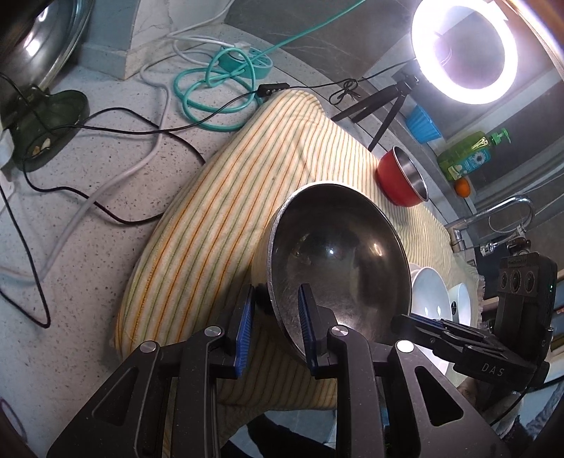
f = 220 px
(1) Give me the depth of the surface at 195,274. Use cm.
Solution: Depth: 15.5 centimetres.
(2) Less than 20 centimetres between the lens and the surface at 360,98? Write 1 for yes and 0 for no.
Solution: 0
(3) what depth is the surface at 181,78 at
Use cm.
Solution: About 25.3 centimetres.
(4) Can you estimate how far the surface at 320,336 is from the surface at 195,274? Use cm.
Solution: Best guess: 11.3 centimetres.
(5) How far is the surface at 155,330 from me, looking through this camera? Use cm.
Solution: Maybe 12.6 centimetres.
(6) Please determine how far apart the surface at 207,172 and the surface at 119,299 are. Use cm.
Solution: Just about 14.2 centimetres.
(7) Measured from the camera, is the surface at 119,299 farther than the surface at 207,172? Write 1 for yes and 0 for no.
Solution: 0
